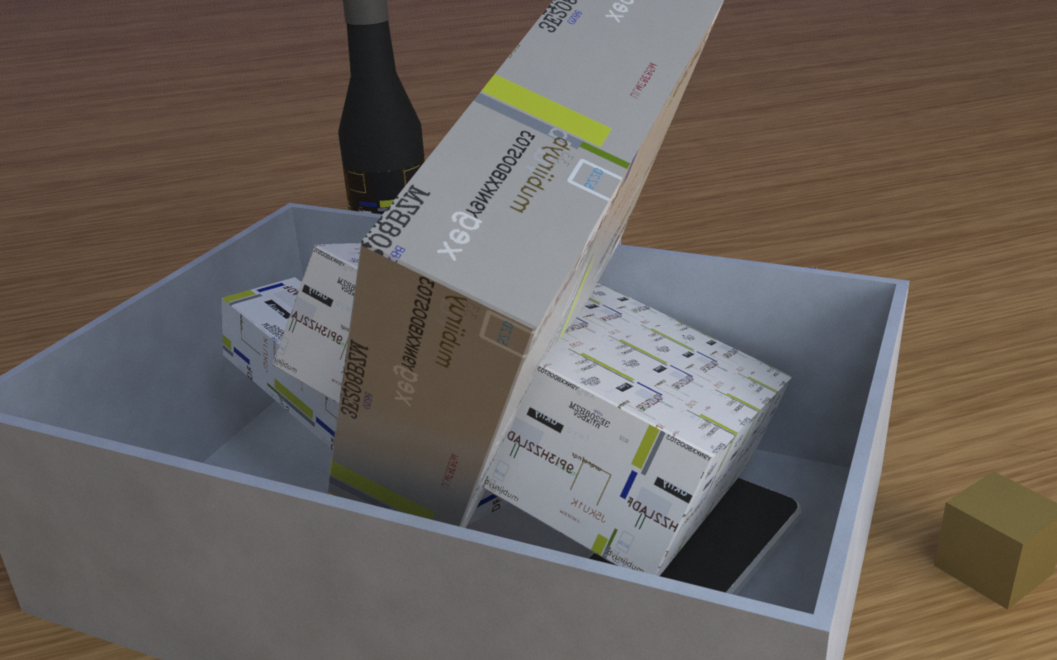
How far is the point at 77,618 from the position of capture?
19.13 inches

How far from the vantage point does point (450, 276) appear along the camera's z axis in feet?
0.972

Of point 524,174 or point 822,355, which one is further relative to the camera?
point 822,355

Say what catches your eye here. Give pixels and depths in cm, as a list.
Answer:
- cube (998, 539): 46.7 cm

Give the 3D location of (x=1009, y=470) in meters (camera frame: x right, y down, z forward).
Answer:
(0.270, 0.079, 0.569)

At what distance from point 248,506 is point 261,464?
21.5 centimetres

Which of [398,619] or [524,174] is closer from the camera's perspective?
[524,174]

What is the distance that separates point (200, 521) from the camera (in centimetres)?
41.1

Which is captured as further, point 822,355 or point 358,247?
point 822,355

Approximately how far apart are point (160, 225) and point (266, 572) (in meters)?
0.633

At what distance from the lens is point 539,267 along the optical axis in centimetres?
30.6

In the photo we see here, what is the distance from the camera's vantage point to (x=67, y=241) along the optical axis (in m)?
0.935

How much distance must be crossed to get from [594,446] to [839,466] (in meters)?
0.252

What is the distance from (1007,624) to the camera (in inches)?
18.41

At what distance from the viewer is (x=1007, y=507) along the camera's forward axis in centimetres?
48.0

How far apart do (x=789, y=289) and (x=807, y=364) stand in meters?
0.046

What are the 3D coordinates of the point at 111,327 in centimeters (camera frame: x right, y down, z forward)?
(-21.5, -0.1, 52.3)

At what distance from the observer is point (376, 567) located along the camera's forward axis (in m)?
0.380
